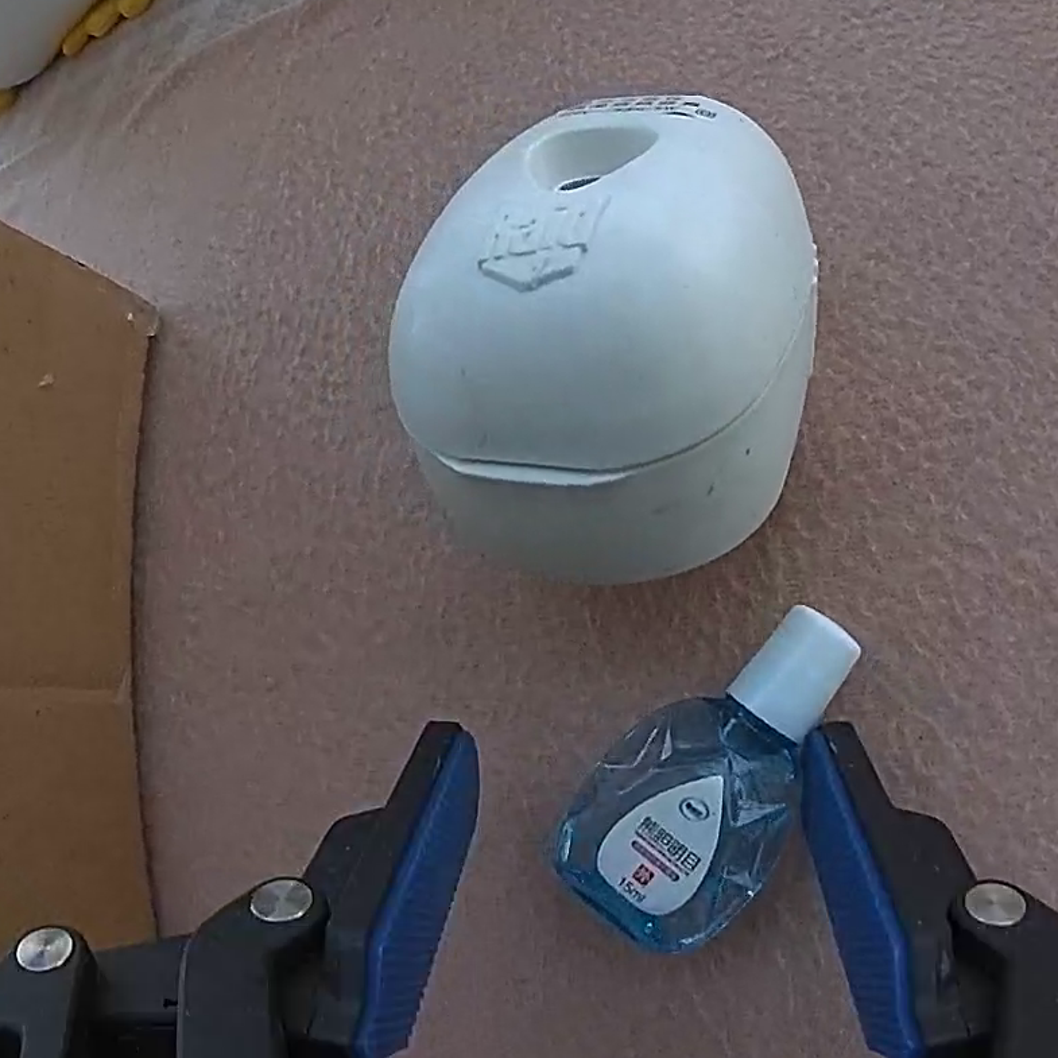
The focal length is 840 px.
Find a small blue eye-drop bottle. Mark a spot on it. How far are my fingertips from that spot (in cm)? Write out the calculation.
Where the fingertips would meet: at (643, 758), depth ≈ 12.9 cm
Small blue eye-drop bottle: at (673, 829), depth ≈ 10.6 cm
Ahead = object depth - fingertip depth = 10.6 - 12.9 = -2.3 cm
Right of the fingertips ≈ 0.4 cm
Down from the fingertips ≈ 0.4 cm
Total distance = √(ahead² + right² + down²) = √((-2.3)² + 0.4² + 0.4²) = 2.4 cm
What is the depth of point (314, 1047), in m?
0.06
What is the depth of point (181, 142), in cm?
20.1
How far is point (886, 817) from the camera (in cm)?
9.2
